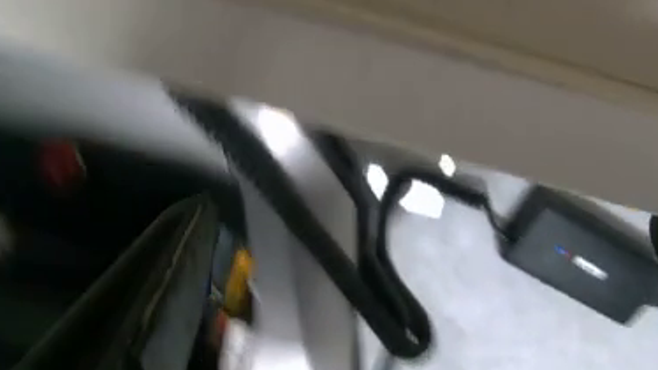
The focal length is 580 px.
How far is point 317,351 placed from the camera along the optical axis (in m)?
0.470

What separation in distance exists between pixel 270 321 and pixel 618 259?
39.3 cm

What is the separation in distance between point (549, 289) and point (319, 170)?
389 millimetres

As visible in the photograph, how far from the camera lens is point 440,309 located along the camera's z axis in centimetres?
69.2

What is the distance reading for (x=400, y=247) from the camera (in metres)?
0.663

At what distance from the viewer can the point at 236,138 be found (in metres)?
0.380

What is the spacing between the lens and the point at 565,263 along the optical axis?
0.616m

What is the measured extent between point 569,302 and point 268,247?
1.370 feet

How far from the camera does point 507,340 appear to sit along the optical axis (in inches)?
27.53

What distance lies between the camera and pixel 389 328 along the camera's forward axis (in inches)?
17.46

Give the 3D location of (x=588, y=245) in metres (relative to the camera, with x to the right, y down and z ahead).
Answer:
(0.284, 0.066, 0.599)

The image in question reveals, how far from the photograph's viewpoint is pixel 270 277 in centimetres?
44.1

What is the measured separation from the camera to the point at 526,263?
624 mm

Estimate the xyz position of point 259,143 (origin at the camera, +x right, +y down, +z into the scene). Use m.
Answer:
(-0.045, -0.027, 0.393)

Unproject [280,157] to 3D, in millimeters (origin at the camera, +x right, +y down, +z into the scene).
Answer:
(-32, -18, 402)
